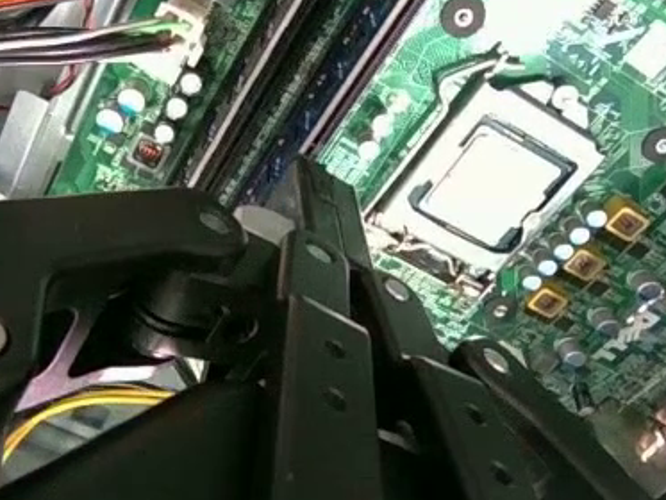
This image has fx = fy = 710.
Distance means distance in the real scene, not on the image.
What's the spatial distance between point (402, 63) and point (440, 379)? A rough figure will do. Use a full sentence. A straight line from point (402, 63) to point (440, 379) would be 5 inches long.
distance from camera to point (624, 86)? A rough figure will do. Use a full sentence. Looking through the camera, point (624, 86) is about 8 inches away.
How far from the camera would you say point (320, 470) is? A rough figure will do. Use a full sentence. From the viewpoint of this photo, point (320, 470) is 3 inches away.
